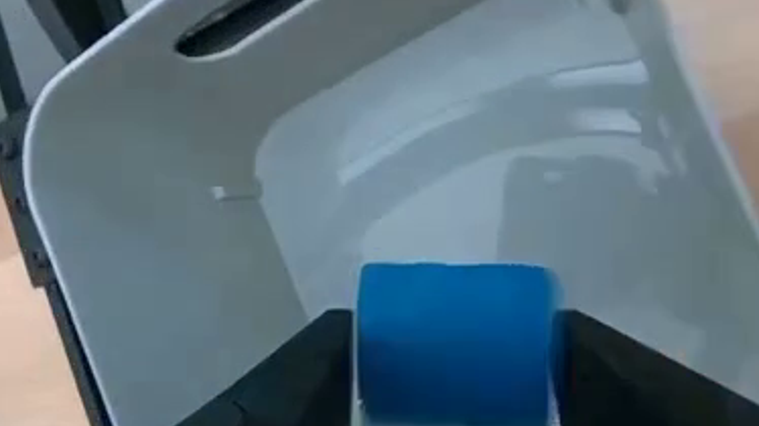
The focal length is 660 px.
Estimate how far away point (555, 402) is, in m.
0.100
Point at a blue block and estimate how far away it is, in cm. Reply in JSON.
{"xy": [455, 321], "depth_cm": 9.6}
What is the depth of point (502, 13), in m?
0.181
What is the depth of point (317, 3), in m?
0.152
